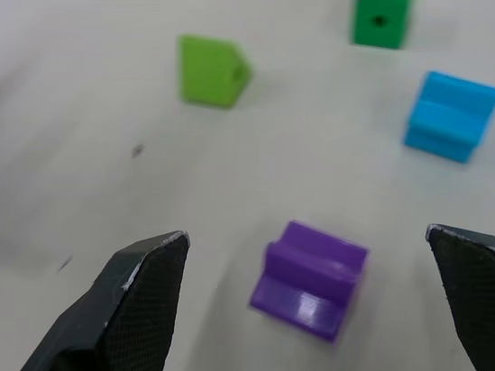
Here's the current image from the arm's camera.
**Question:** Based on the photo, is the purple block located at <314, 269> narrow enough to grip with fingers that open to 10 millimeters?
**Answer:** No

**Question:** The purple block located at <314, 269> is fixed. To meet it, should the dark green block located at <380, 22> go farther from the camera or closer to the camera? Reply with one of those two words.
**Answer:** Closer

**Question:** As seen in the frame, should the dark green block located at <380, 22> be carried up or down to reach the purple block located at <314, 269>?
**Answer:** Down

